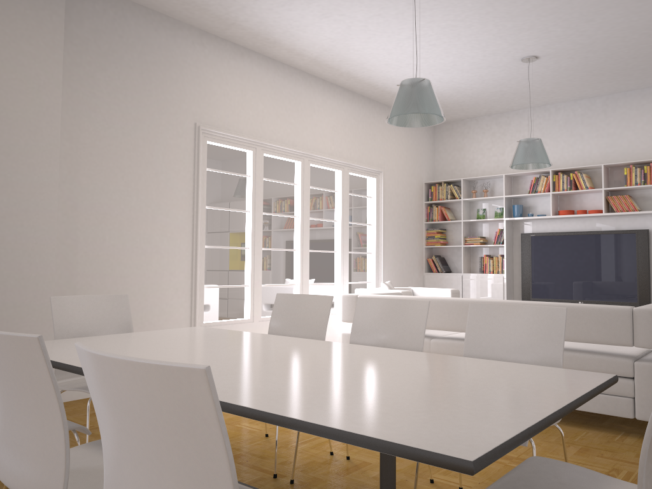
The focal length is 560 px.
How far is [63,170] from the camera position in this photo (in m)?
4.60

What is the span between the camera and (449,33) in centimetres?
579

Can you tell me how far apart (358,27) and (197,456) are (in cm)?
524

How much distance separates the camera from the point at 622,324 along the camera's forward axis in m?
3.76

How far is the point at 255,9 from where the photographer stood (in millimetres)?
5274

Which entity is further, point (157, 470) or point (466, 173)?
point (466, 173)

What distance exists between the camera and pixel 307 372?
80.5 inches

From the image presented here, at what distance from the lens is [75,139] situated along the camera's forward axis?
4.68 metres

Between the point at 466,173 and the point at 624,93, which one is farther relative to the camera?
the point at 466,173

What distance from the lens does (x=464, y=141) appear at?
9123 millimetres

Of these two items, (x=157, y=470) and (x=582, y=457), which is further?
(x=582, y=457)

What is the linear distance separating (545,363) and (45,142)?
382 cm

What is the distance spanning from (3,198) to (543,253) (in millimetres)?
6771

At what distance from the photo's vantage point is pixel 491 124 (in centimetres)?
885

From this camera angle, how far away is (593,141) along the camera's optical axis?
25.8 ft

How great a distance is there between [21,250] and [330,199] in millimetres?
3978

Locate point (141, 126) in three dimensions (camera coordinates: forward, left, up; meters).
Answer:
(5.16, 1.69, 0.97)

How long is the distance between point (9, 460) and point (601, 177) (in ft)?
25.6

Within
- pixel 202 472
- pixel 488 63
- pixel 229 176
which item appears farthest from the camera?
pixel 488 63

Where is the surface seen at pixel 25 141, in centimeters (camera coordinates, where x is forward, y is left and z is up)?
(420, 223, 68)

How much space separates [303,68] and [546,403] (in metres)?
5.87

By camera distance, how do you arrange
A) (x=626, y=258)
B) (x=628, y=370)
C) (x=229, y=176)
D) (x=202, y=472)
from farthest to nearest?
(x=626, y=258)
(x=229, y=176)
(x=628, y=370)
(x=202, y=472)

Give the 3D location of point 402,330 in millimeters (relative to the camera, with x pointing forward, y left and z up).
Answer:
(3066, -417, -529)
